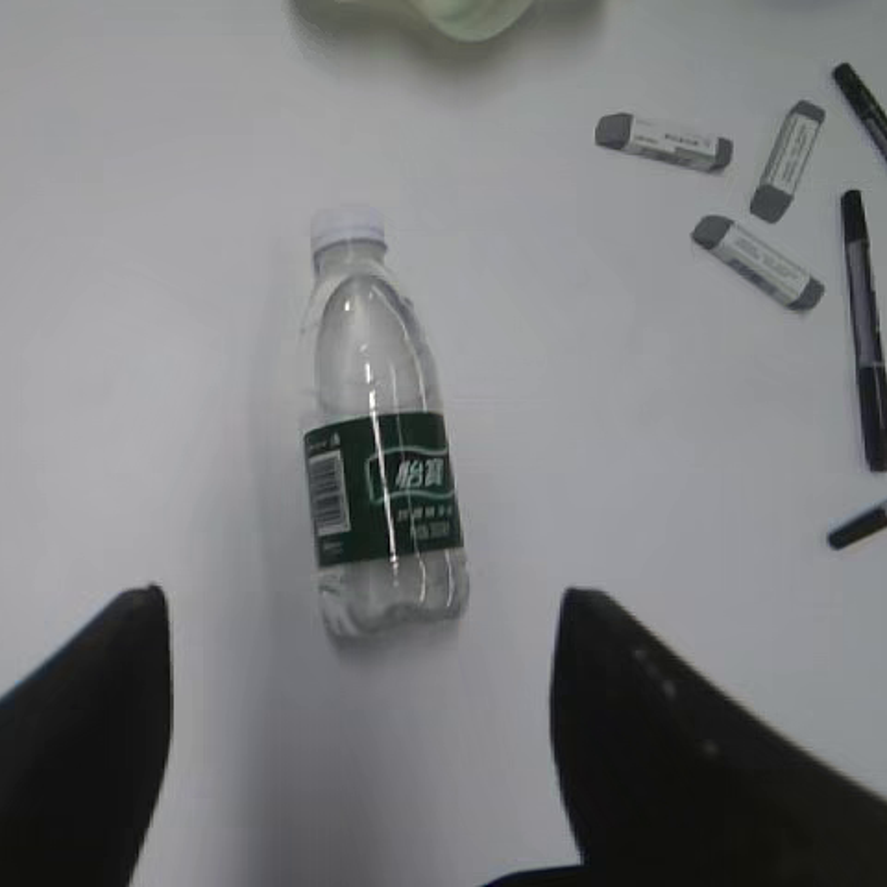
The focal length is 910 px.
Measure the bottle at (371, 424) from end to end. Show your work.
True size ~ 17.2 cm
Opposite edges: (345, 210), (397, 624)
Apparent size = sqrt((397 - 345)**2 + (624 - 210)**2) = 417 px
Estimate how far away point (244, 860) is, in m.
0.361
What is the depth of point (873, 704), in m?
0.407
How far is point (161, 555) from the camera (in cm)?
38.2
